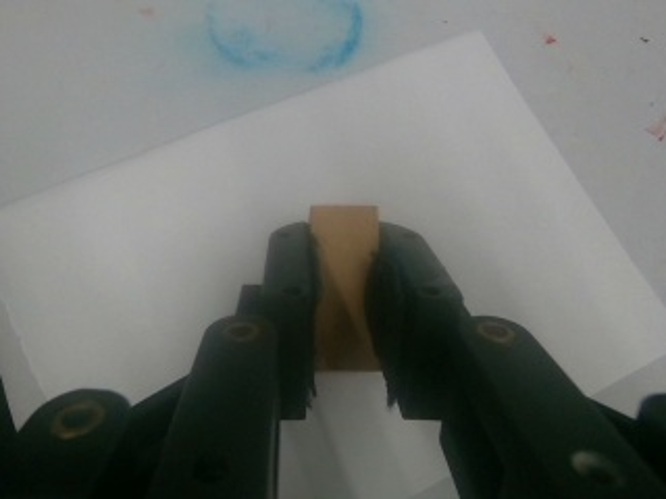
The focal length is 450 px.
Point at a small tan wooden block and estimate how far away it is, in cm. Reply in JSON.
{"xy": [344, 223], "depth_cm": 9.8}
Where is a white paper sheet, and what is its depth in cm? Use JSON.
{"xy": [130, 248], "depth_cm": 11.7}
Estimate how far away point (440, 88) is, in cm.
13.6
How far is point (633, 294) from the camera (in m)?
0.121
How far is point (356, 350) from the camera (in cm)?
9.4
